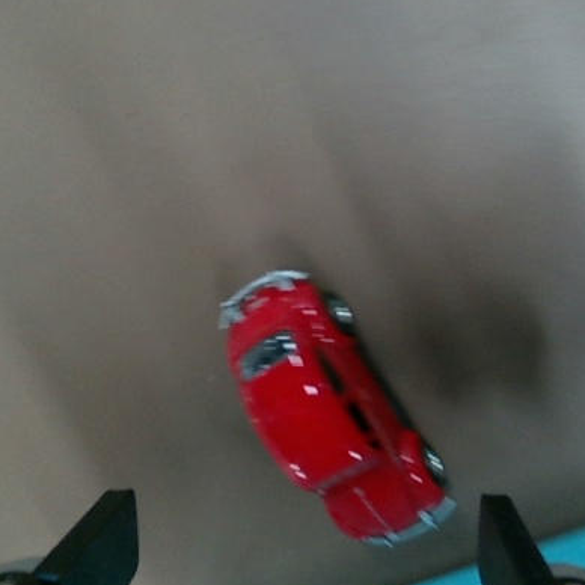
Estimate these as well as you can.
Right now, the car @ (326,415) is 3.4 cm from the gripper tips.
